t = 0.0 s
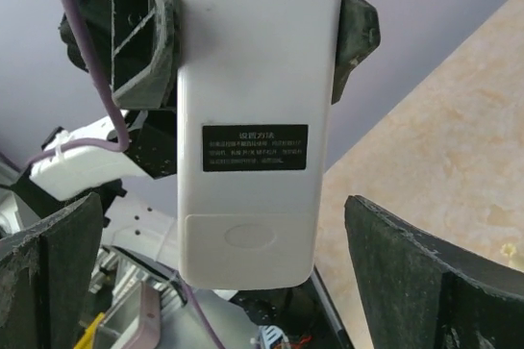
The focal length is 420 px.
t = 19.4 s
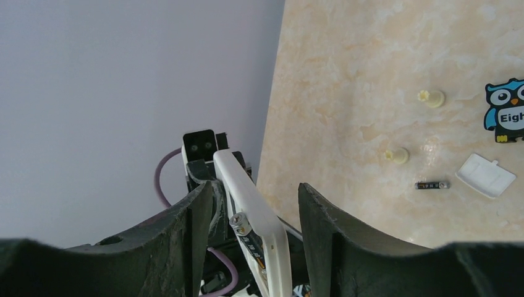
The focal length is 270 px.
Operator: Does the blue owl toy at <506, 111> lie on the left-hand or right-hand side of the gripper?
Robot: right
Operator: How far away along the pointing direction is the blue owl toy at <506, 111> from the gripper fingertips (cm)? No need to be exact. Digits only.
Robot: 14
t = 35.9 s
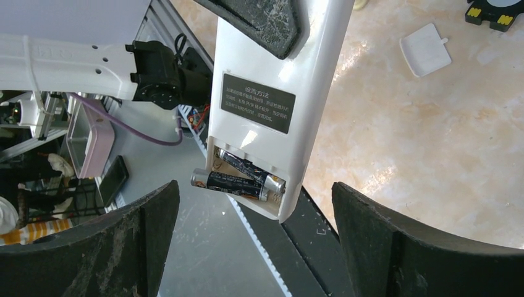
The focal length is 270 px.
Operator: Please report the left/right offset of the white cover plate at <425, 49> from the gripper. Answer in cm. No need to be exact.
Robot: right by 18
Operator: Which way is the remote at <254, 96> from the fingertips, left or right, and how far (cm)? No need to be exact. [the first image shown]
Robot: right by 1
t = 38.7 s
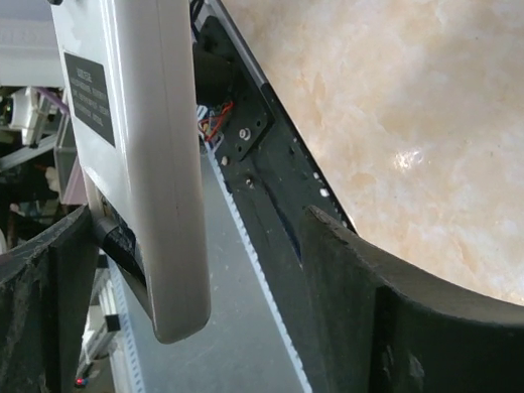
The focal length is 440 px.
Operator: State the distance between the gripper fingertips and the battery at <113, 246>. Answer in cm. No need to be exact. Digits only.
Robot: 4
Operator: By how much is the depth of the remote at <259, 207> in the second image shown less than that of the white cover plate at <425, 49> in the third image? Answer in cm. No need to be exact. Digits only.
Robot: 13
